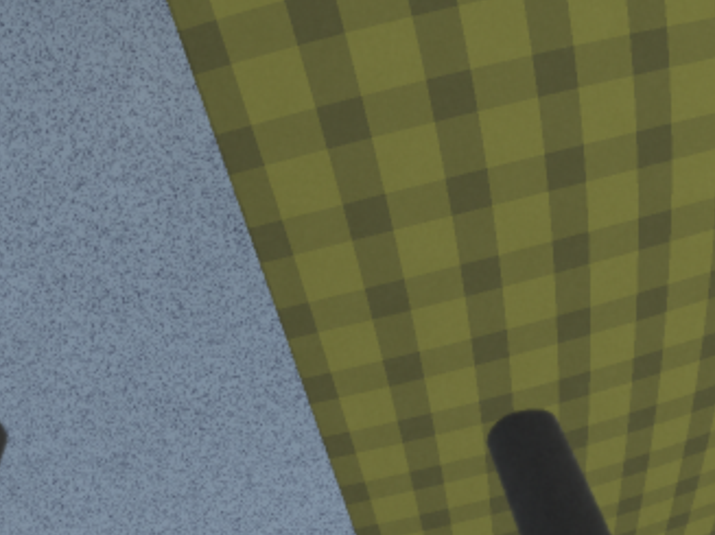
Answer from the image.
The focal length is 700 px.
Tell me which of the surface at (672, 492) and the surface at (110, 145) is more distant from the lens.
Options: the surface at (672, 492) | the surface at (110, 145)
the surface at (110, 145)
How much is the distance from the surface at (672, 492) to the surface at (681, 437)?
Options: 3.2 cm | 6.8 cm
6.8 cm
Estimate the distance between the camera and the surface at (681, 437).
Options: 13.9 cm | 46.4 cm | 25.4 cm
46.4 cm
